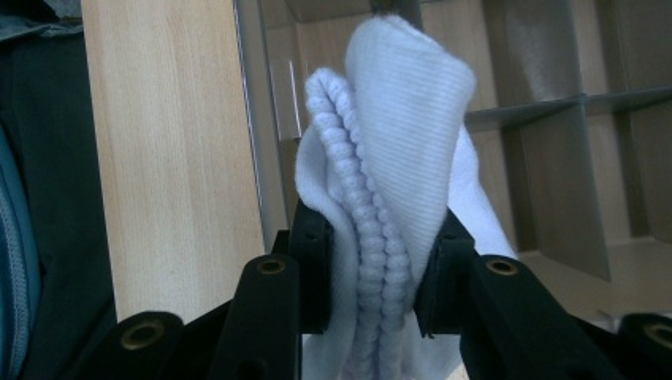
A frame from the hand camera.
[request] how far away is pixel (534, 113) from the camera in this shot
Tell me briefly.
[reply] It's 14.9 cm away.
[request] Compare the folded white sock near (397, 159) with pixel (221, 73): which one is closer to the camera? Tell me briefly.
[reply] The folded white sock near (397, 159) is closest.
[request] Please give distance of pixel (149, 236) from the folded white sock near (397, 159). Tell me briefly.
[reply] The distance is about 16.8 cm.
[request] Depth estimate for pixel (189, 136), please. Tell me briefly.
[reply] About 19.2 cm.
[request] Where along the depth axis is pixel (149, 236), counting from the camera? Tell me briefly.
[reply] Close to 19.3 cm.
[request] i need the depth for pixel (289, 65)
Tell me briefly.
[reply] Its depth is about 18.0 cm.
